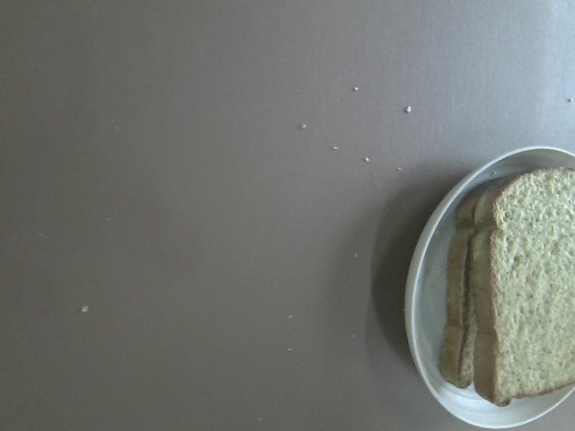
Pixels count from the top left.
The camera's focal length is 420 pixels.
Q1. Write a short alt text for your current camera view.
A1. Sliced bread on a pale plate

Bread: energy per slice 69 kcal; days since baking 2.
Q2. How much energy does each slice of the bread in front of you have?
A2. 69 kcal

Q3. Would you say the spot at pixel (346, 413) or the spot at pixel (177, 381) is farther from the camera?
A3. The spot at pixel (346, 413).

Q4. How far is the spot at pixel (53, 226) from me, looking through this camera (cm)?
A4. About 20.7 cm.

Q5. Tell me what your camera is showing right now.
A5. Slices of bread rest on a light-coloured round plate at the right side of a plain grey-brown surface scattered with small crumbs.

Q6. Which one is deeper in the image, the spot at pixel (100, 362) or the spot at pixel (317, 319)?
A6. The spot at pixel (317, 319).

Q7. How far from the camera would you say the sandwich at (529, 287) is (cm)?
A7. About 26.3 cm.

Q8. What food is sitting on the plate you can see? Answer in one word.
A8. Bread

